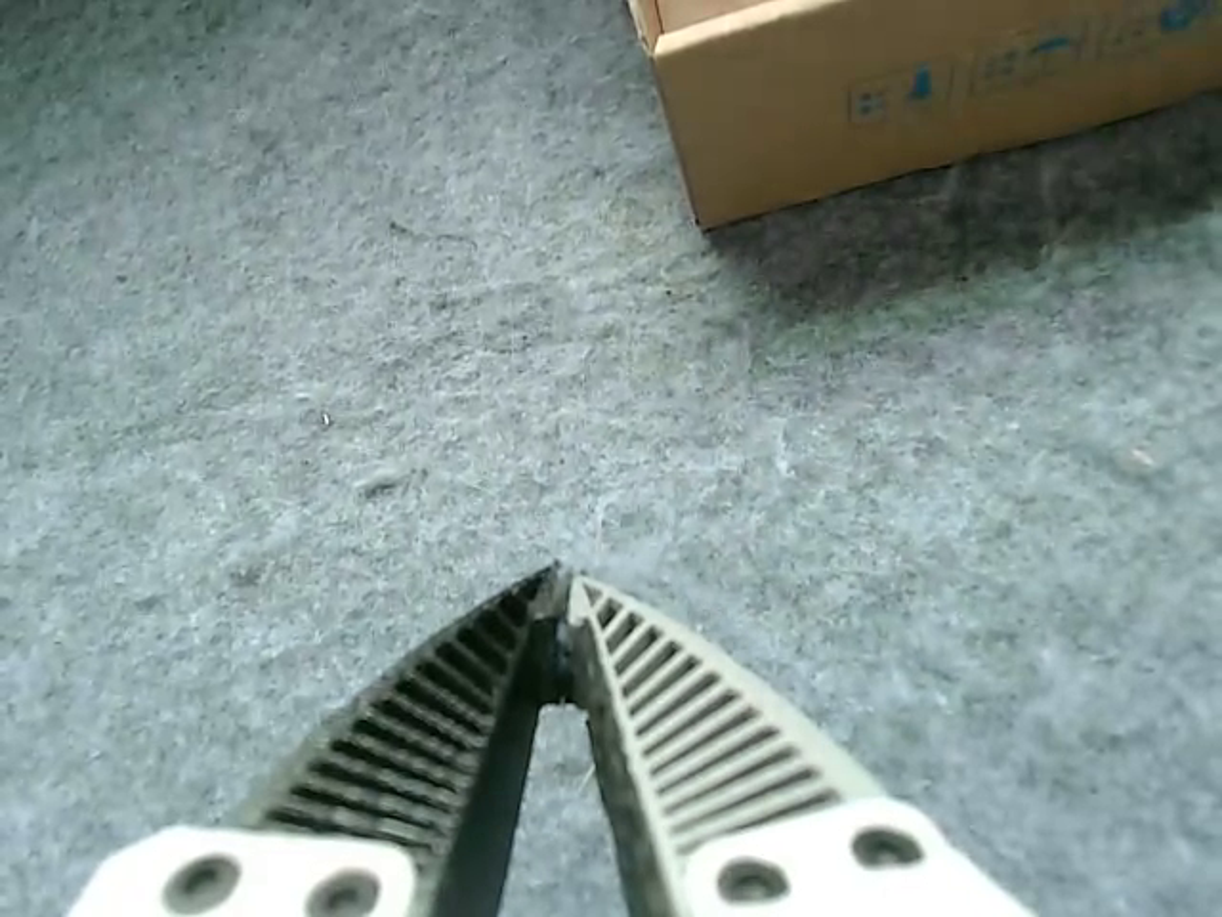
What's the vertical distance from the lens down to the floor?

159 millimeters.

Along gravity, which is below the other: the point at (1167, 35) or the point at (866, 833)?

The point at (1167, 35).

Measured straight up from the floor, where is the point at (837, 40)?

47 millimeters.

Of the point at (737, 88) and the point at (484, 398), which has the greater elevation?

The point at (737, 88).

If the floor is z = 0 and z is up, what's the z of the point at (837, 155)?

19 millimeters.

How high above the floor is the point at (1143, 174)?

0 millimeters.

